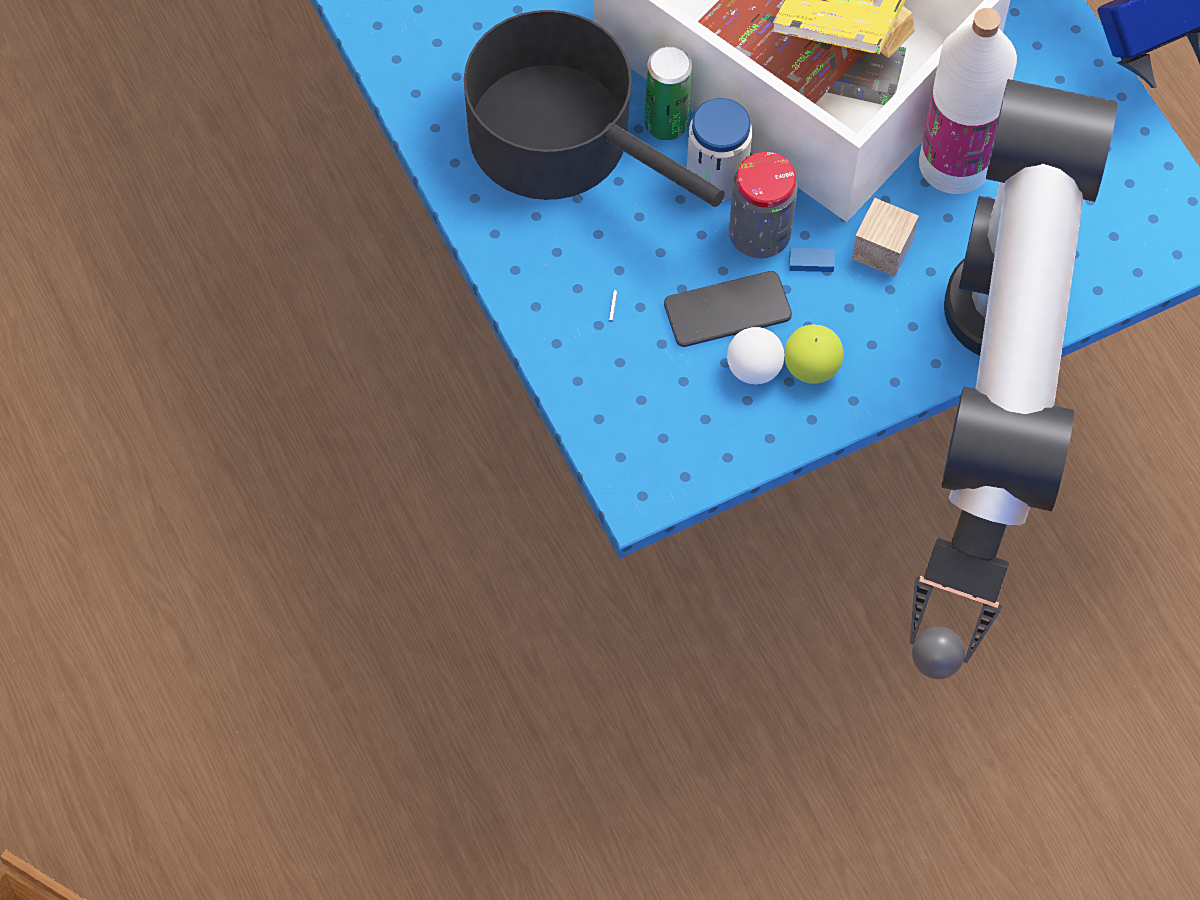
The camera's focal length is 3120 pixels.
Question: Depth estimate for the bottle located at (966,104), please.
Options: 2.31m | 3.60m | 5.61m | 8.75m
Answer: 3.60m

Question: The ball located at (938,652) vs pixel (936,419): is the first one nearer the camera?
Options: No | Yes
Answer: Yes

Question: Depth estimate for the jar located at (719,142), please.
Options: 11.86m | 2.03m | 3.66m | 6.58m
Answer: 3.66m

